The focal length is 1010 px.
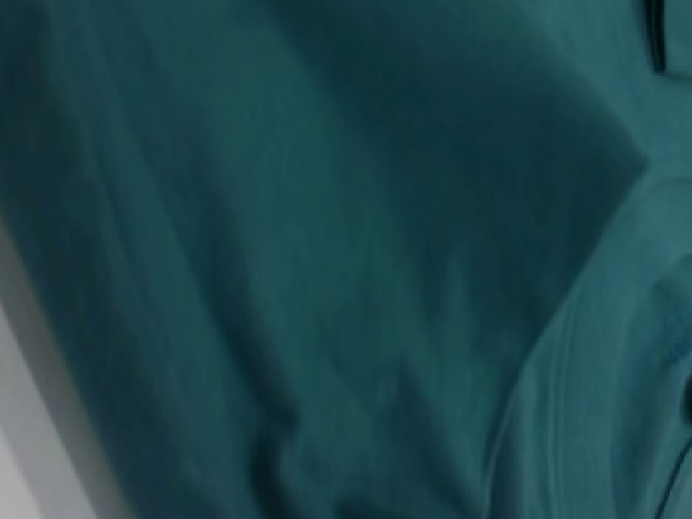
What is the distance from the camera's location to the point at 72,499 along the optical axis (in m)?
0.165

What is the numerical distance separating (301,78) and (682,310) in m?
0.161

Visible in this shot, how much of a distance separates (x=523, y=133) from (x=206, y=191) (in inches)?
2.82

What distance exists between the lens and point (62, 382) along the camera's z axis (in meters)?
0.167

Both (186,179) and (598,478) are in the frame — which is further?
(598,478)

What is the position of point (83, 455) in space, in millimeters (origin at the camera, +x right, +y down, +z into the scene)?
(-43, 33, 168)

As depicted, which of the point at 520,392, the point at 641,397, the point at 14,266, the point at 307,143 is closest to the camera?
the point at 14,266

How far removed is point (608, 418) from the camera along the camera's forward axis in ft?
0.887

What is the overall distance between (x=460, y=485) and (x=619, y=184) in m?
0.071

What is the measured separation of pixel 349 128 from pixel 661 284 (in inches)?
5.35

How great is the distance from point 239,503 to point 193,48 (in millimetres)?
83

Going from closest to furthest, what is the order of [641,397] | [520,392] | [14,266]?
[14,266]
[520,392]
[641,397]

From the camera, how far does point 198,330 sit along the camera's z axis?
0.178m

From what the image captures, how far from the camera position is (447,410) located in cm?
21.5

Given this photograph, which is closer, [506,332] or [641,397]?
[506,332]

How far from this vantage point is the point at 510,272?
22.1 cm

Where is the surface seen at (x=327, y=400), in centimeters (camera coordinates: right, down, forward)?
(-0.4, 2.8, 19.8)

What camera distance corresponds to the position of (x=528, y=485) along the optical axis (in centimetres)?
24.0

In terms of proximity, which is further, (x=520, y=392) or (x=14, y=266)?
(x=520, y=392)

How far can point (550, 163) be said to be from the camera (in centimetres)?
21.6

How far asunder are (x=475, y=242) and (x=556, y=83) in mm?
38

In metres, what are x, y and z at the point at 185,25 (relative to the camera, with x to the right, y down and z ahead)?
(-0.030, -0.043, 0.186)

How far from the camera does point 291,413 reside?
0.191 metres
